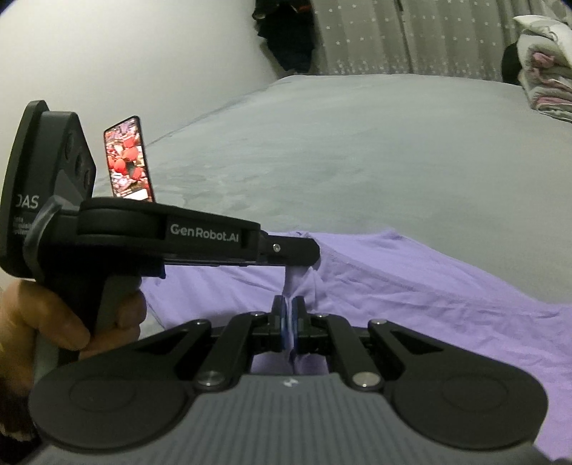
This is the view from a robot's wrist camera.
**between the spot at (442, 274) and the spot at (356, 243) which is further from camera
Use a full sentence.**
Of the spot at (442, 274) and the spot at (356, 243), the one farther from the camera is the spot at (356, 243).

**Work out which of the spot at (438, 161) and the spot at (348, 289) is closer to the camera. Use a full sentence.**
Of the spot at (438, 161) and the spot at (348, 289), the camera is closer to the spot at (348, 289).

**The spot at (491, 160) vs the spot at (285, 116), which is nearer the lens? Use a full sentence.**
Of the spot at (491, 160) and the spot at (285, 116), the one in front from the camera's view is the spot at (491, 160).

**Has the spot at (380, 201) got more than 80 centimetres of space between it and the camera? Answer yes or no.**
No.

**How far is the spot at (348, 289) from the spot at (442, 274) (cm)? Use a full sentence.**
From the spot at (348, 289) to the spot at (442, 274) it is 7.8 centimetres.

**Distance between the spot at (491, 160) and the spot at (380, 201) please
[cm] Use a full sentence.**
The distance from the spot at (491, 160) to the spot at (380, 201) is 22.6 centimetres.

